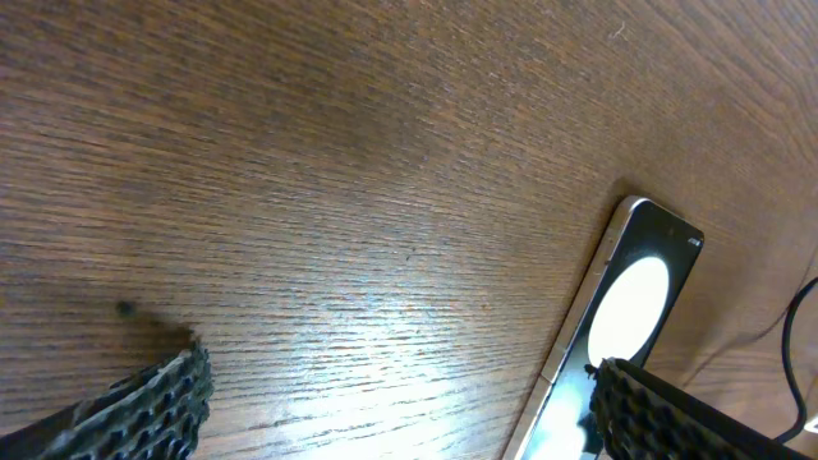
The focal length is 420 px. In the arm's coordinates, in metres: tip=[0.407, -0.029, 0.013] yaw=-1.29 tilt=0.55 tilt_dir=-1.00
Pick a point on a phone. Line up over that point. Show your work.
Phone: pixel (648, 249)
Where the gripper would land: (358, 325)
Offset right in the image ≈ 0.127 m
Offset up in the image ≈ 0.003 m
Image right, in the arm's axes = (cos(yaw), sin(yaw)) = (cos(-1.29), sin(-1.29)) = (0.277, -0.961)
Image up, in the arm's axes = (-sin(yaw), cos(yaw)) = (0.961, 0.277)
Move = offset right * image right + offset up * image up = 0.127 * (0.277, -0.961) + 0.003 * (0.961, 0.277) = (0.038, -0.121) m
Goal = tip + move = (0.407, -0.029) + (0.038, -0.121) = (0.445, -0.150) m
Distance to move = sqrt(0.038^2 + (-0.121)^2) = 0.127 m
Lined up before the move (within 0.02 m)? 0.127 >= 0.02, so no
